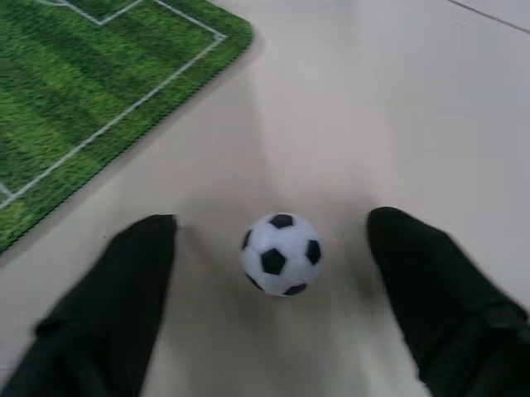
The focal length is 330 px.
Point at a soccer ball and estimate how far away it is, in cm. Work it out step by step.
Position in the image: (280, 251)
Edge pixels: (281, 213), (281, 295)
Apparent span = 295 - 213 = 82 px
True span: about 2.2 cm
Distance = focal length * true span / apparent span = 330 * 2.2 / 82 = 8.9 cm
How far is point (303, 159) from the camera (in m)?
0.120
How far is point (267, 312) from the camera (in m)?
0.095
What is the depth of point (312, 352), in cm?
9.1
